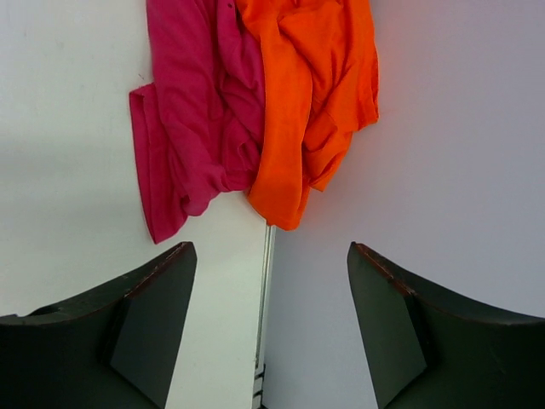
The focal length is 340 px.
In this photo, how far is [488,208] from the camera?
336mm

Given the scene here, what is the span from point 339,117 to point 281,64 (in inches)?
3.47

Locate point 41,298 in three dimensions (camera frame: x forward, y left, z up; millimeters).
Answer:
(272, 187, -78)

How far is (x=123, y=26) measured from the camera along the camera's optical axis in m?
0.291

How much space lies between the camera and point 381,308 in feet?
0.342

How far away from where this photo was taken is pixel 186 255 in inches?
5.35

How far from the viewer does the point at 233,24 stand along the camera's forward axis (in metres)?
0.316

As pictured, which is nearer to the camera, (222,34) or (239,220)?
(222,34)

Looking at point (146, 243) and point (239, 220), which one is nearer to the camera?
point (146, 243)

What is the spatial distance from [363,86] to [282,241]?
9.50 inches

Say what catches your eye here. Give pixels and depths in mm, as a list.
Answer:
- orange t-shirt (311,102): 374 mm
- dark crimson t-shirt (200,128): 329 mm

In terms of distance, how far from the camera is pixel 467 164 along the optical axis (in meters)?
0.349

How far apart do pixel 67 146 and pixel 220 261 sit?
0.667 feet

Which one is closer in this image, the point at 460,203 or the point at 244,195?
the point at 460,203

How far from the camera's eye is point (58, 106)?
0.864 ft

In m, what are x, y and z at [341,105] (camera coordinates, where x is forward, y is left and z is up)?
(0.369, -0.080, 0.108)

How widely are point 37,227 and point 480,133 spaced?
418mm

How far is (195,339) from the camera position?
0.390 metres
